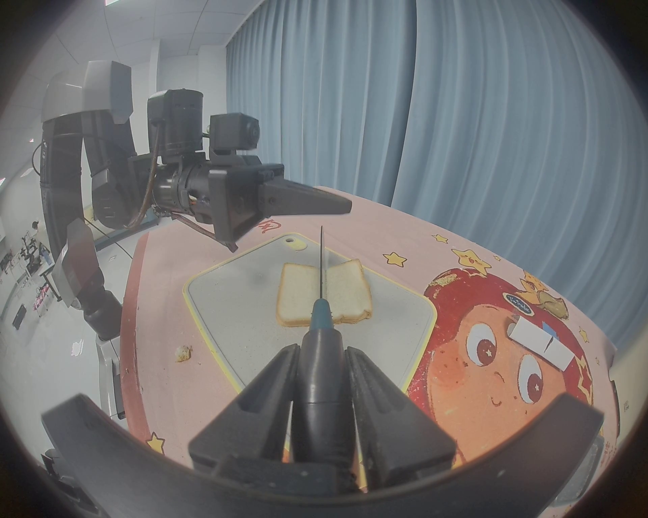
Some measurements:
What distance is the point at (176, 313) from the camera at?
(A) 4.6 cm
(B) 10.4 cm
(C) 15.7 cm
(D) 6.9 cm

C

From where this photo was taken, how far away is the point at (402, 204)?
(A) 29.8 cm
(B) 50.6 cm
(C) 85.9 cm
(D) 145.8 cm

C

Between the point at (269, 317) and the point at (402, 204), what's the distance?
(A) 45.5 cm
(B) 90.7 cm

B

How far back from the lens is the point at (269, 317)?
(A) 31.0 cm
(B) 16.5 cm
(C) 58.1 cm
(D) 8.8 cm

B

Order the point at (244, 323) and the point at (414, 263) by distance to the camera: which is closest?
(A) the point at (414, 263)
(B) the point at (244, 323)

B

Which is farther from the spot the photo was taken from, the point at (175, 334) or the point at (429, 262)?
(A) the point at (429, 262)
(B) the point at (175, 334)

A

